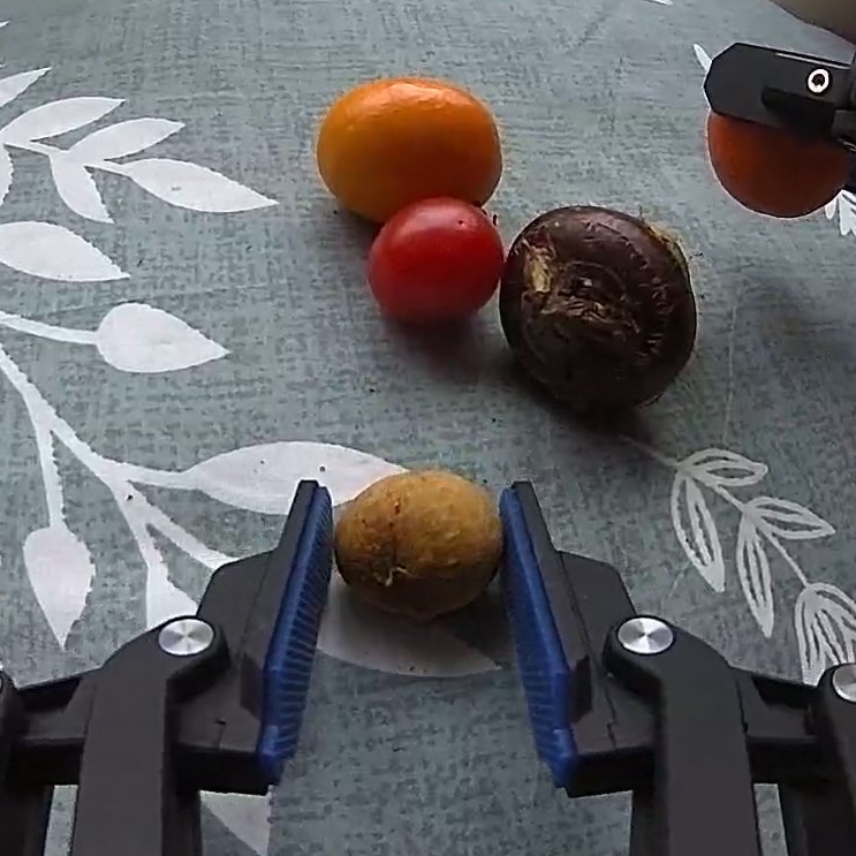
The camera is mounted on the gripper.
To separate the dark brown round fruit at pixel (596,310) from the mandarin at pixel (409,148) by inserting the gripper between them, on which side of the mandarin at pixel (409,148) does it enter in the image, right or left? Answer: right
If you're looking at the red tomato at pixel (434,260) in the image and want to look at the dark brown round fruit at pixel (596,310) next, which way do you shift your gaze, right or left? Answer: right
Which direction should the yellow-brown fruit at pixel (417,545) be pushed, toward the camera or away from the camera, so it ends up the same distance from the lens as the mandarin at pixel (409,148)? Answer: away from the camera
